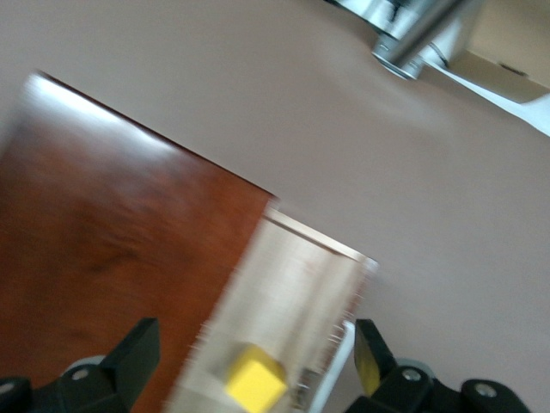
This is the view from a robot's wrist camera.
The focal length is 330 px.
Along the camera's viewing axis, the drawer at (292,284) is 42 centimetres out.
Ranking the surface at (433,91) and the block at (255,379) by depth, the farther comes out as the surface at (433,91).
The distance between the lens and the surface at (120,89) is 52 centimetres.
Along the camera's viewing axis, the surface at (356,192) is 56 centimetres out.
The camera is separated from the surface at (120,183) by 32 centimetres.
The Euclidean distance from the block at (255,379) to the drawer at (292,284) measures 12 centimetres.
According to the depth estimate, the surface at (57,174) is 31 centimetres from the camera.
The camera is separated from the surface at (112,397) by 9 centimetres.
